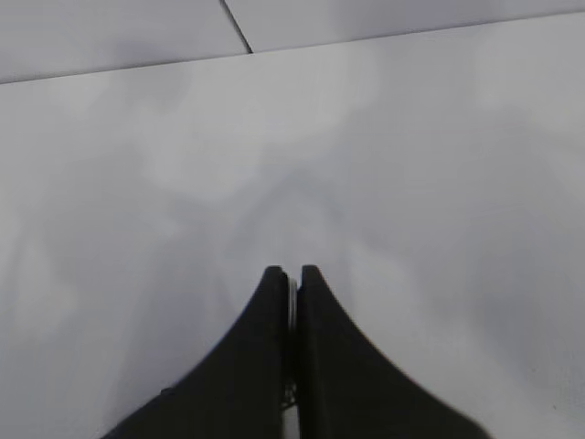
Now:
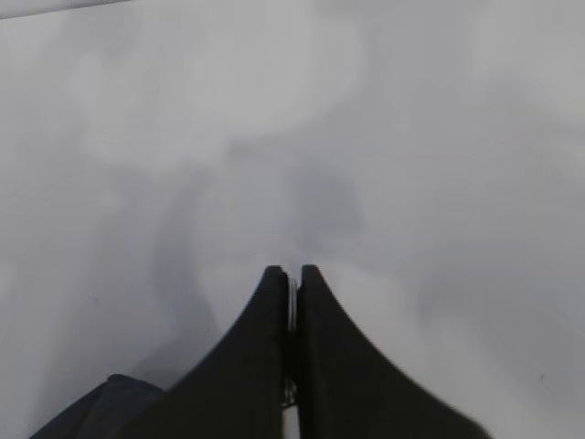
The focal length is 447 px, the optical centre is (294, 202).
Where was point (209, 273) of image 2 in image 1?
hidden
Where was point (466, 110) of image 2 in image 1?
[481, 160]
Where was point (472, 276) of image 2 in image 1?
[490, 311]
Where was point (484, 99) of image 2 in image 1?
[497, 150]
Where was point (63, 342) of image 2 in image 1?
[118, 368]
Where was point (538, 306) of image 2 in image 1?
[551, 339]
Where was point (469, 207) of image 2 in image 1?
[485, 247]
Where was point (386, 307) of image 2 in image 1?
[412, 339]
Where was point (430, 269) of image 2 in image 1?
[451, 304]
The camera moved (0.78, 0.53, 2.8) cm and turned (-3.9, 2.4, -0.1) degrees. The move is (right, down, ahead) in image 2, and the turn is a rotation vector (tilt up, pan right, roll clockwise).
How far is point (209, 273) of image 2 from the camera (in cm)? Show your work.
Match in image 1: hidden, so can't triangulate
Depth by eye ≈ 22.8 cm
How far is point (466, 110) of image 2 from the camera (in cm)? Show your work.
Match in image 1: (481, 160)
Lens distortion: small
Corrected for the turn = (481, 160) rotated by (3.9, -2.4, 0.1) degrees = (461, 130)
Disparity in y = 130 − 110 = 20 px
Pixels from centre = 130 − 202 = -72 px
Depth = (focal length × move down − pixels from centre × move ahead) ÷ disparity = (447 × 0.53 − (-72) × 2.8) ÷ 20 = (236.91 − (-201.6)) ÷ 20 = 438.51 ÷ 20 = 21.9 cm
